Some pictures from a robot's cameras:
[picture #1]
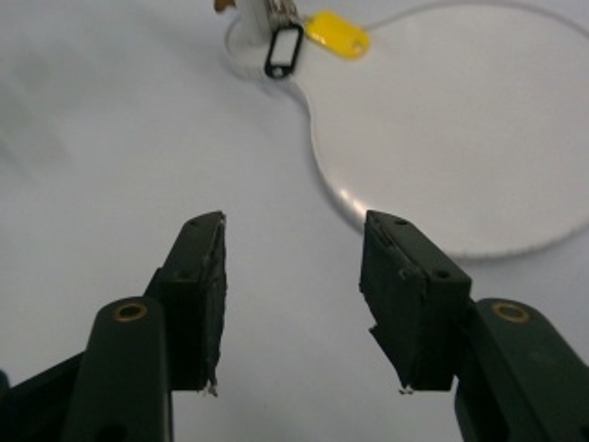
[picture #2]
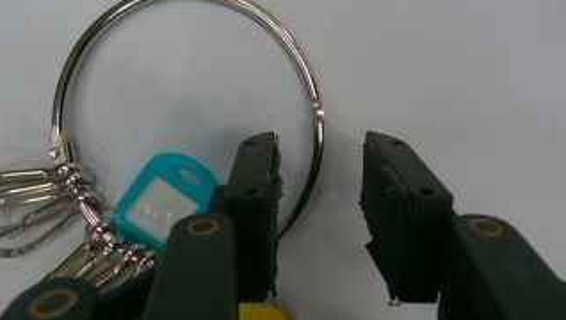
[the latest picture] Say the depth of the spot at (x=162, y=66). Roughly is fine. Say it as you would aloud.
twelve centimetres
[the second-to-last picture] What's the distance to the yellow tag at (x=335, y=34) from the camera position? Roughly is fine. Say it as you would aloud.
twenty-eight centimetres
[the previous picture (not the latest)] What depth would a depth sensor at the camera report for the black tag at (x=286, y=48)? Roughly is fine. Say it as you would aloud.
twenty-eight centimetres
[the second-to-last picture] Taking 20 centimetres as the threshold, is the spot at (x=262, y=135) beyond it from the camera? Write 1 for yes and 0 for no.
1
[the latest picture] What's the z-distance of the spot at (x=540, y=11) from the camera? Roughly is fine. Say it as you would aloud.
eleven centimetres
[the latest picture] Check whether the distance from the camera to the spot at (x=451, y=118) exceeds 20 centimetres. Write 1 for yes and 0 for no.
0
